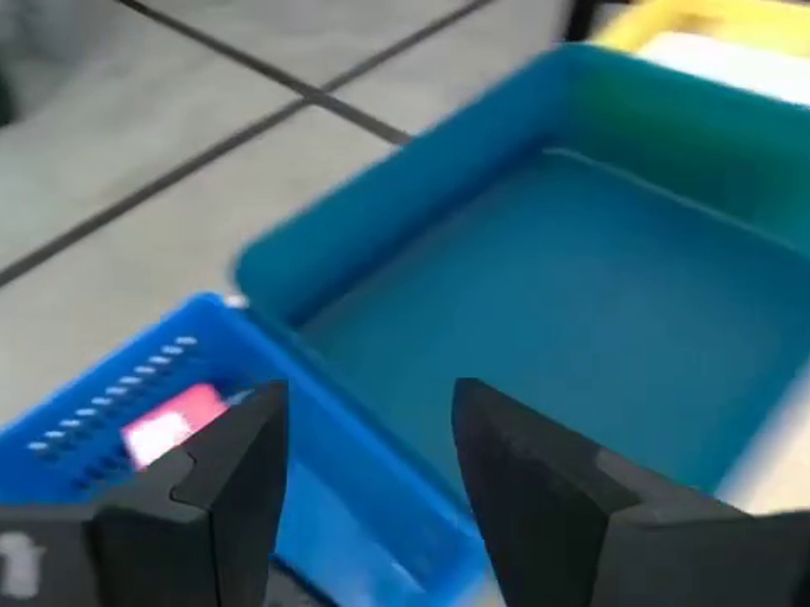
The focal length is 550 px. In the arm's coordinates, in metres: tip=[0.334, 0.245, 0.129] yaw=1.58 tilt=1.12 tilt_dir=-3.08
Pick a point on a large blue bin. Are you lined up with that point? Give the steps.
Large blue bin: pixel (377, 537)
Spot straight below the gripper: (390, 602)
Offset right in the picture ≈ -0.004 m
Offset up in the picture ≈ 0.022 m
Picture right, in the arm's axes = (cos(yaw), sin(yaw)) = (cos(1.58), sin(1.58)) = (-0.009, 1.000)
Picture up, in the arm's axes = (-sin(yaw), cos(yaw)) = (-1.000, -0.009)
Move = offset right × picture right + offset up × picture up = -0.004 × (-0.009, 1.000) + 0.022 × (-1.000, -0.009) = (-0.022, -0.004) m
Target = tip + move = (0.334, 0.245) + (-0.022, -0.004) = (0.312, 0.241) m
Length of the move = √((-0.022)² + (-0.004)²) = 0.022 m
Lined up (within 0.02 m)? 0.022 ≥ 0.02, so no
